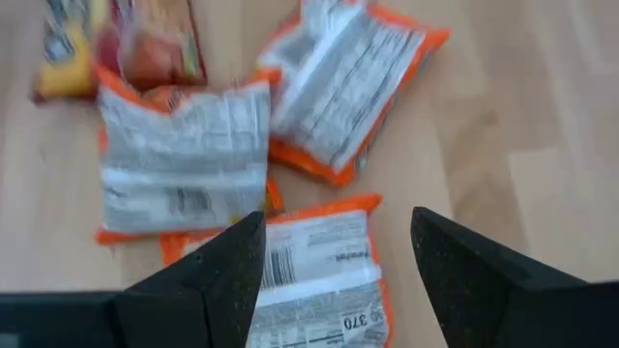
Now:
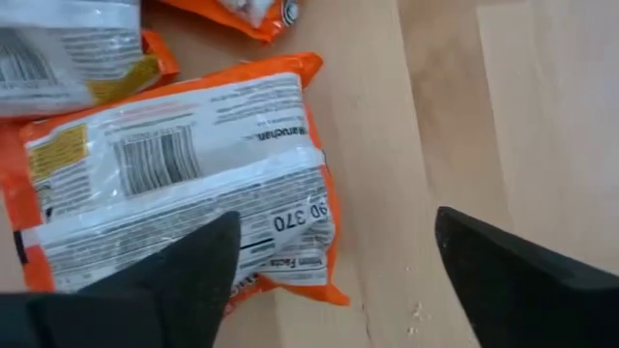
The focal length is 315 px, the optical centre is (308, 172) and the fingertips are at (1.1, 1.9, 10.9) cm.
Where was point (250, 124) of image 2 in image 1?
[330, 247]
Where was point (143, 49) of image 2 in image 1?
[265, 195]
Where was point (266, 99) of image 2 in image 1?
[342, 229]
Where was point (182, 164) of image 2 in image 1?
[283, 273]
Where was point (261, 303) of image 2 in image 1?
out of view
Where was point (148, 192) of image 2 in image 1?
[259, 290]
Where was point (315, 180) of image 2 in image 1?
[375, 292]
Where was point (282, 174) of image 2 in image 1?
[351, 286]
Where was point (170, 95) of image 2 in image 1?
[279, 224]
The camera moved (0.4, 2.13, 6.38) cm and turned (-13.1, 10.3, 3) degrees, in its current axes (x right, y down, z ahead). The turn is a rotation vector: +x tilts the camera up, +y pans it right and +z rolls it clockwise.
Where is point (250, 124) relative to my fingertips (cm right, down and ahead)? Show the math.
In image 1: (330, 247)
Lens distortion: small
With the camera's turn undone = (330, 247) rotated by (13.1, -10.3, -3) degrees = (275, 174)
Parallax in y = 174 - 124 = 50 px
Pixels from centre = 174 - 172 = 2 px
Depth = (focal length * move down - pixels from centre * move ahead) / parallax = (315 * 2.13 - 2 * 6.38) / 50 = (670.95 - 12.76) / 50 = 658.19 / 50 = 13.2 cm
Right of the camera = (x - centre x) * depth / focal length = (250 - 308) * 13.2 / 315 = -2.4 cm
Down from the camera = (y - centre y) * depth / focal length = (124 - 172) * 13.2 / 315 = -2.0 cm
Offset = (right, down, depth) - fingertips = (-2.4, -2.0, 13.2) - (1.1, 1.9, 10.9) = (-3.5, -3.9, 2.3) cm
Between the fingers? no
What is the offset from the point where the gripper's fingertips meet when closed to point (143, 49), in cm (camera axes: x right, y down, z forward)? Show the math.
In image 1: (265, 195)
Lens distortion: small
With the camera's turn undone = (265, 195) rotated by (13.1, -10.3, -3) degrees = (204, 126)
Parallax in y = 126 - 49 = 77 px
Pixels from centre = 126 - 172 = -46 px
Depth = (focal length * move down - pixels from centre * move ahead) / parallax = (315 * 2.13 - (-46) * 6.38) / 77 = (670.95 - (-293.48)) / 77 = 964.43 / 77 = 12.5 cm
Right of the camera = (x - centre x) * depth / focal length = (143 - 308) * 12.5 / 315 = -6.5 cm
Down from the camera = (y - centre y) * depth / focal length = (49 - 172) * 12.5 / 315 = -4.9 cm
Offset = (right, down, depth) - fingertips = (-6.5, -4.9, 12.5) - (1.1, 1.9, 10.9) = (-7.6, -6.8, 1.6) cm
Between the fingers? no
